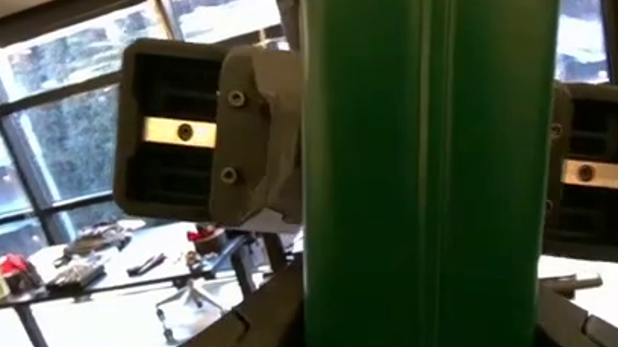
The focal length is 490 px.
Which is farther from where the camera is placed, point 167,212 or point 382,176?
point 167,212

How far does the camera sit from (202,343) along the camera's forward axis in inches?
2.56

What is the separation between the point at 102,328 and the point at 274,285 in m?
4.05

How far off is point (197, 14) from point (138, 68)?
3156 mm

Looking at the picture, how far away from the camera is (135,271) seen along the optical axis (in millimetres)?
2191

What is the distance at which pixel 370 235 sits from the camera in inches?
2.48

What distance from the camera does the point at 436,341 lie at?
63 mm

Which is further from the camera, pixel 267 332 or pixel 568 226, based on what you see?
pixel 568 226

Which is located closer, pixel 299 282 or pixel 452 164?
pixel 452 164

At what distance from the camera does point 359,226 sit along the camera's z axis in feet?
0.21

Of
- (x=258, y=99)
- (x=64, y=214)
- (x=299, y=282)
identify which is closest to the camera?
(x=299, y=282)

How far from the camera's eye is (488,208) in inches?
2.38

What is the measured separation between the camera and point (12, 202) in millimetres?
3898

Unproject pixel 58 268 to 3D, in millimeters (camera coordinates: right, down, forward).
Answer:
(-1214, 467, 2465)

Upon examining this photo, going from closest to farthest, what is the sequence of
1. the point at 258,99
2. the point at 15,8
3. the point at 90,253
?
the point at 258,99 < the point at 90,253 < the point at 15,8

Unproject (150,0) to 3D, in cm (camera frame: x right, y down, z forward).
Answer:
(-95.7, -105.3, 309.5)

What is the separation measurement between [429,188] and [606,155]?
0.15 meters

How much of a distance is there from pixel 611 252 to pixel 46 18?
3679mm

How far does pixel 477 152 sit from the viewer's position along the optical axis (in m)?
0.06

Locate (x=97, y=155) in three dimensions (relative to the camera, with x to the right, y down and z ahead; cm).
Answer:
(-153.1, -12.9, 370.0)

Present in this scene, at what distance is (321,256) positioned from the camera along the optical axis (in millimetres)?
66

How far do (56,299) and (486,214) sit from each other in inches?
100.92

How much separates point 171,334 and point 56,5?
7.268 feet
